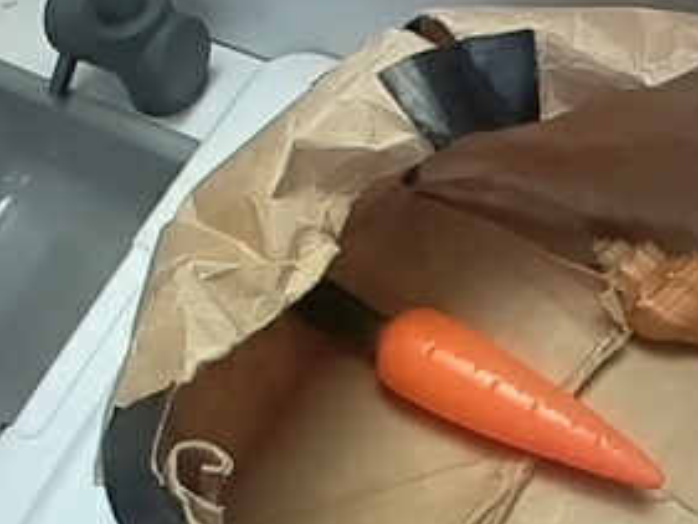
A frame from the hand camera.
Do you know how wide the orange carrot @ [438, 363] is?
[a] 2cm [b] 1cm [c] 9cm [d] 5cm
a
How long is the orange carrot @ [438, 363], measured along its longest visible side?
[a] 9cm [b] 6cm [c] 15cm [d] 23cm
a
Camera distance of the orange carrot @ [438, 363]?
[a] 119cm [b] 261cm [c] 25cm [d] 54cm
c
